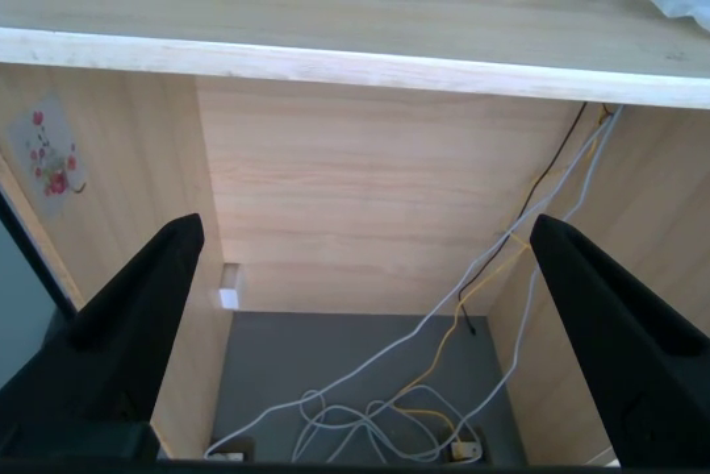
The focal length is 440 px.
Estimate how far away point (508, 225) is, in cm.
106.2
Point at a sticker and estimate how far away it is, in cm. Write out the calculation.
Location: (42, 140)
Endpoints: (30, 110), (65, 199)
Span in pixels = √((65 - 30)² + (199 - 110)²) = 96 px
Actual span ≈ 7.5 cm
Depth = focal length · actual span / span in pixels = 440 · 7.5 / 96 = 34.4 cm
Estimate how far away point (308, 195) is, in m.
0.97
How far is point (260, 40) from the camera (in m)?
0.21
